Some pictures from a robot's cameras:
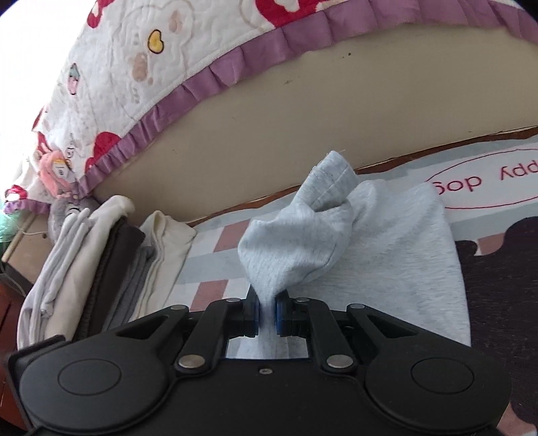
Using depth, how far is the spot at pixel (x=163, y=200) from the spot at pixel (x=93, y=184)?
22.1 cm

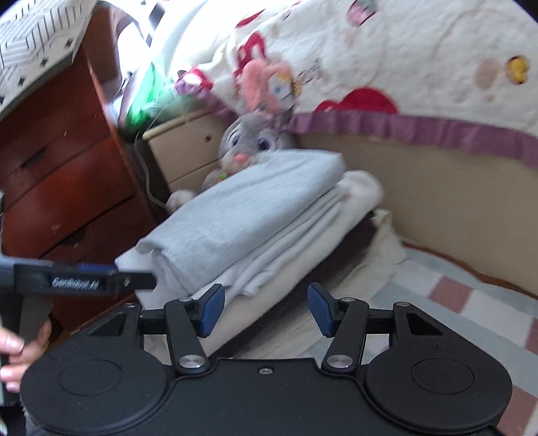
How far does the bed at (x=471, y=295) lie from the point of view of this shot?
29.5 cm

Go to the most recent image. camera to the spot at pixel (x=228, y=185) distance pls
36.0 cm

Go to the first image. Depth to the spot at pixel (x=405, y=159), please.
31.7 cm

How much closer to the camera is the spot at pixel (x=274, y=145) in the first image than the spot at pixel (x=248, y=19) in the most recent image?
29.4 cm

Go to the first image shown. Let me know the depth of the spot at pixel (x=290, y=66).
26.7 cm

